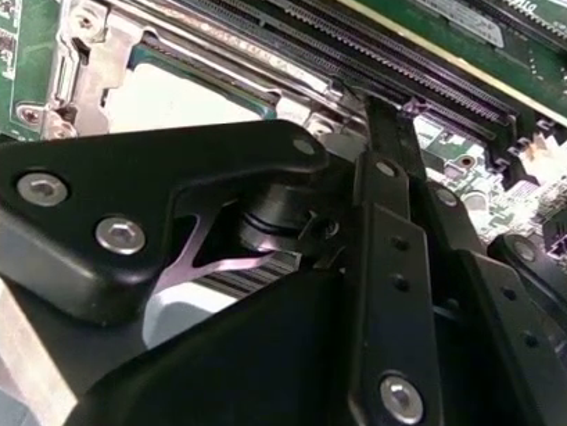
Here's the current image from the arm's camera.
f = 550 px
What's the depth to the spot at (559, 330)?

10.1 centimetres

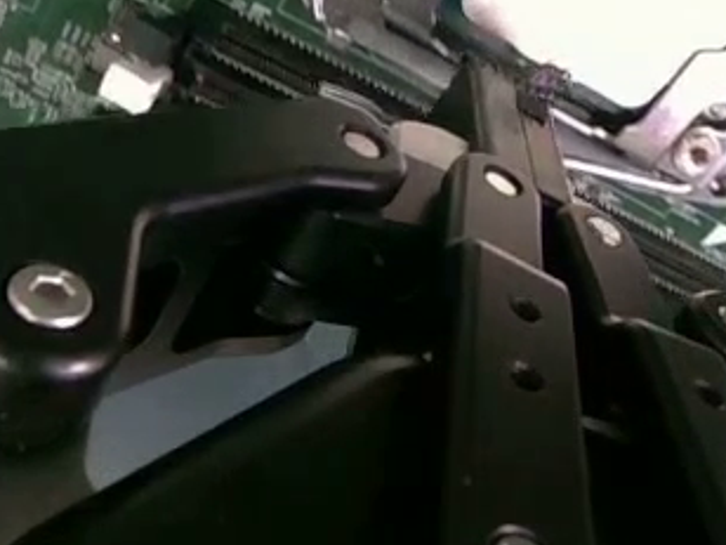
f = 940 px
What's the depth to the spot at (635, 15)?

14.8 centimetres

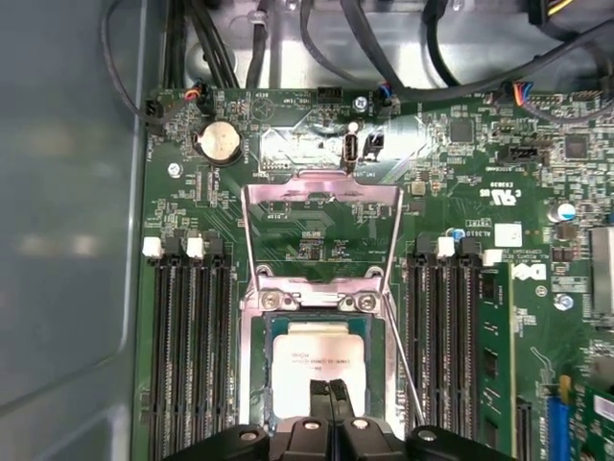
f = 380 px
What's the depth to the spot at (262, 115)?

19.6 centimetres

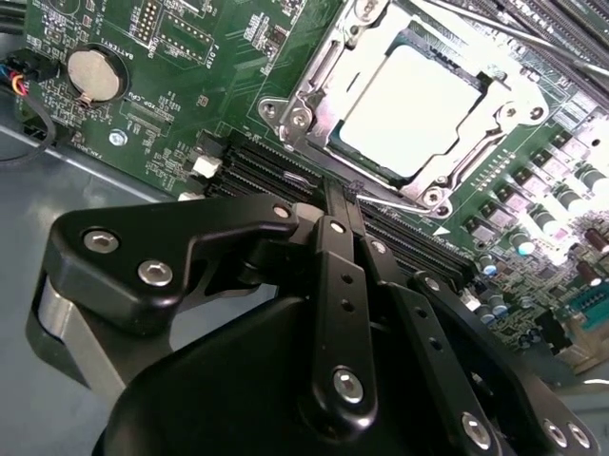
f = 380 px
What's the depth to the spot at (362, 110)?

14.8 centimetres

